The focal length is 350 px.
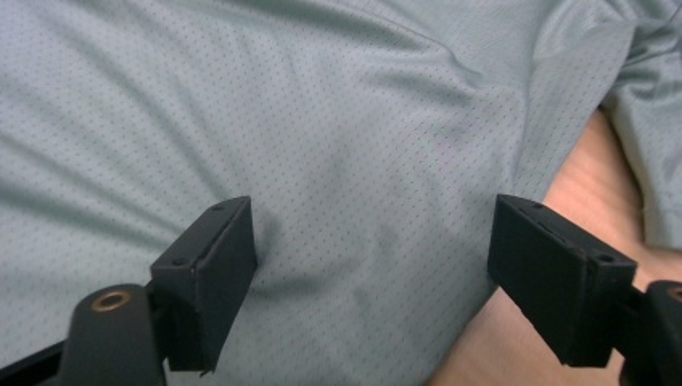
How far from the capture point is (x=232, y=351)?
0.426ft

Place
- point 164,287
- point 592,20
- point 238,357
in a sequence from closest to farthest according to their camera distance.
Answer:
point 164,287 < point 238,357 < point 592,20

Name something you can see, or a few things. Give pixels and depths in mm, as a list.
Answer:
- cloth (282, 103): 164 mm

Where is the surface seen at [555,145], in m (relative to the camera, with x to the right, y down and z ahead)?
(0.094, -0.021, 0.151)

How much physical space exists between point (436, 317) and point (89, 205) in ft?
0.484

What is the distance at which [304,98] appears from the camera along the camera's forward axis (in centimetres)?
16.4

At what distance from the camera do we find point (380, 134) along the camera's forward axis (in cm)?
15.8

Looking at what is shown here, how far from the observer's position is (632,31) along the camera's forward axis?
163mm

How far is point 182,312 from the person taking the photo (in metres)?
0.067

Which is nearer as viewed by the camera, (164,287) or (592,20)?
(164,287)

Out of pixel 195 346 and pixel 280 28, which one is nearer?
pixel 195 346

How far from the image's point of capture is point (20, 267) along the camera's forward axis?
13.4 cm

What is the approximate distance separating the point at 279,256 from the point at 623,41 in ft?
0.601

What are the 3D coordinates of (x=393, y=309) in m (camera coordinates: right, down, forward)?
(0.020, 0.045, 0.135)

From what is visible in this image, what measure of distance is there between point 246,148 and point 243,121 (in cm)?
1.4

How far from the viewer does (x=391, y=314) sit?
13.4 cm

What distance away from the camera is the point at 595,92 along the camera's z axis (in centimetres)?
15.3

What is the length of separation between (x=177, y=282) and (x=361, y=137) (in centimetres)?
10.9
